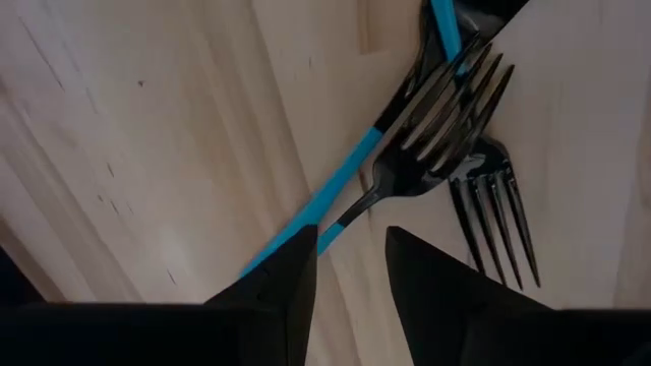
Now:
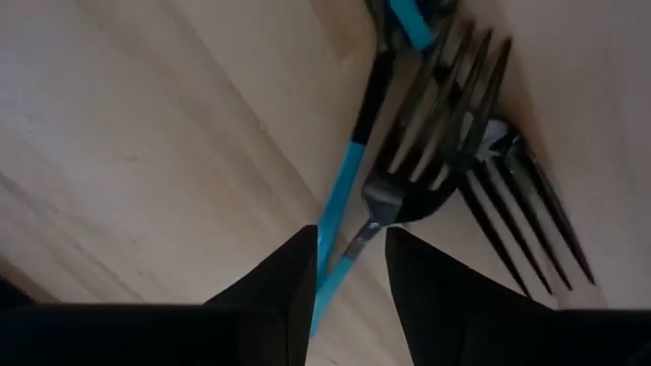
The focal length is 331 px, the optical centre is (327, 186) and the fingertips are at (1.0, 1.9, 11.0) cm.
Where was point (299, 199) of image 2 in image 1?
[291, 166]
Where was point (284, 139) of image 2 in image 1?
[296, 109]
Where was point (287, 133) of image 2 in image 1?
[301, 105]
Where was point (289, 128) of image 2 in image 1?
[304, 101]
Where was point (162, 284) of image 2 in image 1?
[123, 217]
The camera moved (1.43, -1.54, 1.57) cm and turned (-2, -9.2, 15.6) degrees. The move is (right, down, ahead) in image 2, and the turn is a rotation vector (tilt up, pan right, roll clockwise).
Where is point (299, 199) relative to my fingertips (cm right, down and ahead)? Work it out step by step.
Same point in image 1: (291, 166)
Lens distortion: small
With the camera's turn undone = (291, 166) rotated by (2, 9.2, -15.6) degrees = (338, 158)
Parallax in y = 158 - 199 = -41 px
Pixels from centre = 158 - 186 = -28 px
Depth = (focal length * move down - pixels from centre * move ahead) / parallax = (331 * (-1.54) - (-28) * 1.57) / (-41) = (-509.74 - (-43.96)) / (-41) = -465.78 / (-41) = 11.4 cm
Right of the camera = (x - centre x) * depth / focal length = (299 - 327) * 11.4 / 331 = -1.0 cm
Down from the camera = (y - centre y) * depth / focal length = (199 - 186) * 11.4 / 331 = 0.4 cm
Offset = (right, down, depth) - fingertips = (-1.0, 0.4, 11.4) - (1.0, 1.9, 11.0) = (-2.0, -1.5, 0.4) cm
Between the fingers? maybe
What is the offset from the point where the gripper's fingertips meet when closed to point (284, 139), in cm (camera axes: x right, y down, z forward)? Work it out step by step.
Same point in image 1: (296, 109)
Lens distortion: small
With the camera's turn undone = (296, 109) rotated by (2, 9.2, -15.6) degrees = (327, 101)
Parallax in x = 327 - 284 = 43 px
Pixels from centre = 327 - 327 = 0 px
Depth = (focal length * move right - pixels from centre * move ahead) / parallax = (331 * 1.43 - 0 * 1.57) / 43 = (473.33 - 0) / 43 = 473.33 / 43 = 11.0 cm
Right of the camera = (x - centre x) * depth / focal length = (284 - 327) * 11.0 / 331 = -1.4 cm
Down from the camera = (y - centre y) * depth / focal length = (139 - 186) * 11.0 / 331 = -1.6 cm
Offset = (right, down, depth) - fingertips = (-1.4, -1.6, 11.0) - (1.0, 1.9, 11.0) = (-2.4, -3.5, 0.0) cm
Between the fingers? no
